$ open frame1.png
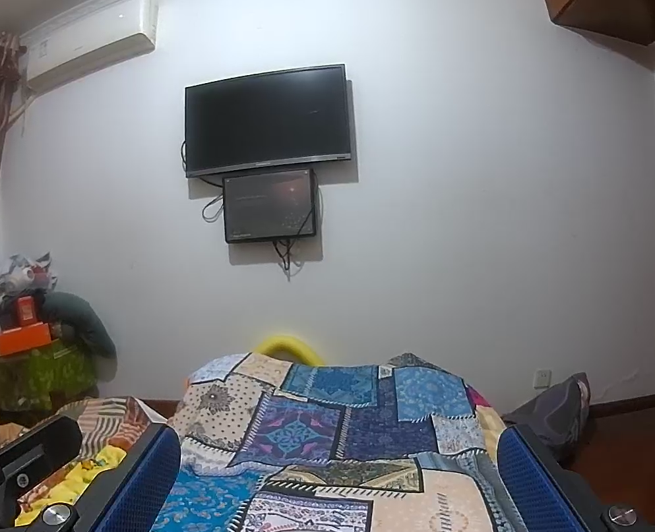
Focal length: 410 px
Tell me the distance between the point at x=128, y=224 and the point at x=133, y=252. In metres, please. approximately 0.14 m
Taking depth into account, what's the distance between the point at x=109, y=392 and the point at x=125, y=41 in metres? approximately 1.84 m
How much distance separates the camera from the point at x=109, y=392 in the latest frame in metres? approximately 1.88 m
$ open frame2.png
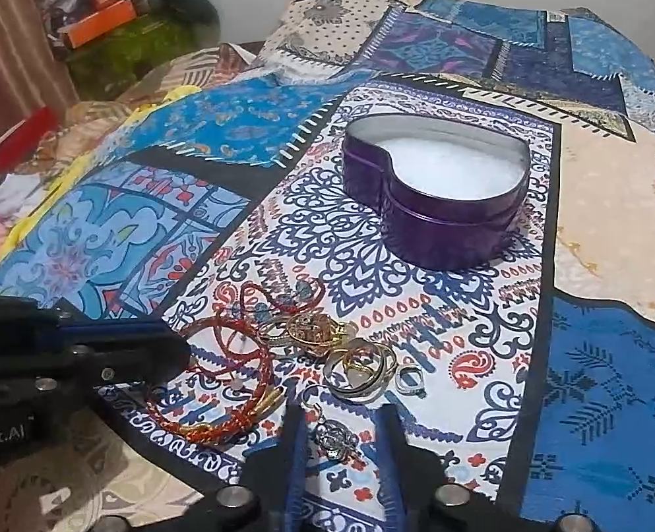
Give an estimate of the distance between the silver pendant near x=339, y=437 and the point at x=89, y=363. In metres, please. approximately 0.09 m
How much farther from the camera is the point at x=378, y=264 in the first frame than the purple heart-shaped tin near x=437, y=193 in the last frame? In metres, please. 1.57 m
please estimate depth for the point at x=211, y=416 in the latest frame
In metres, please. approximately 0.13 m
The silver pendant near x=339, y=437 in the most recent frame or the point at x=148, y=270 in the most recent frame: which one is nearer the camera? the silver pendant near x=339, y=437 in the most recent frame
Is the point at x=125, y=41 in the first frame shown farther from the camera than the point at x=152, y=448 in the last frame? yep
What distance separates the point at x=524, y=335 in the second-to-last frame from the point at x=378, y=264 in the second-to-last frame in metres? approximately 0.76 m
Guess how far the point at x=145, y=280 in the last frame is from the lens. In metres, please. approximately 0.20 m
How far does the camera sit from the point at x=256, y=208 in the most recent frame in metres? approximately 0.24 m
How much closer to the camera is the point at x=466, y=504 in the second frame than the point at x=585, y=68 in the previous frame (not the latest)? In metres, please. 1.51 m
